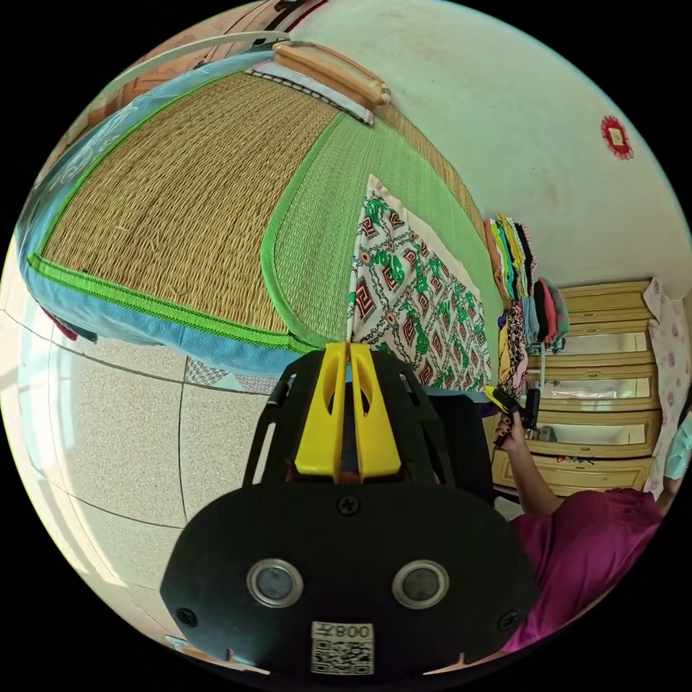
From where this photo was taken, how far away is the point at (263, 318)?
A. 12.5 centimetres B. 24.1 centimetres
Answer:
B.
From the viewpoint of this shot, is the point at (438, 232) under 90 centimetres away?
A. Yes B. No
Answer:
A.
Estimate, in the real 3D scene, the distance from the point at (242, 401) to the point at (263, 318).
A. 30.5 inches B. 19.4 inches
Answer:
A.
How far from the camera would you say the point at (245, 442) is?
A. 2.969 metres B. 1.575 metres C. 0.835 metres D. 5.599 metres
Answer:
C.
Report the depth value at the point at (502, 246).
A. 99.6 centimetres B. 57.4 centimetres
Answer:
A.
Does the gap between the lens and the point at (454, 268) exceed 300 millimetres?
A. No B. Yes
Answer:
B.
